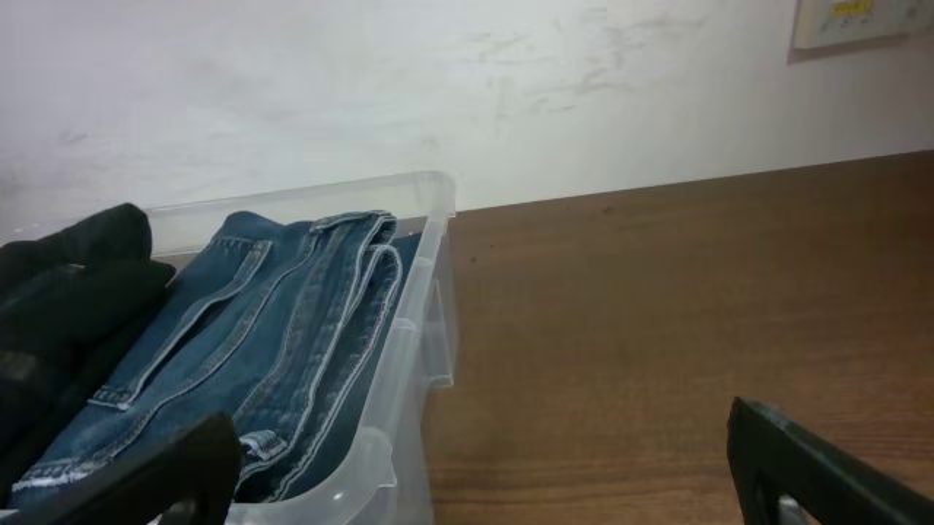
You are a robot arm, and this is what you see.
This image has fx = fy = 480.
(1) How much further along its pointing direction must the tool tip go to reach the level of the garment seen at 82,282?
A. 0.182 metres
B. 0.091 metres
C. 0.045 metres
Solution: A.
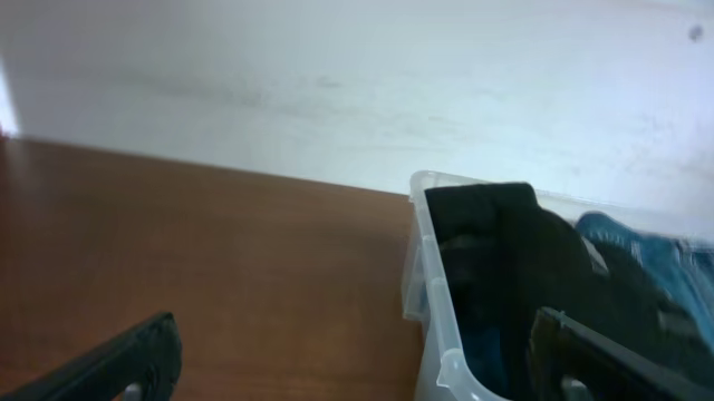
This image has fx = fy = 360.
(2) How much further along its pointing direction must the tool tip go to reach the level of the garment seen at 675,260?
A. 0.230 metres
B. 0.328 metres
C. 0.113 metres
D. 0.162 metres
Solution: A.
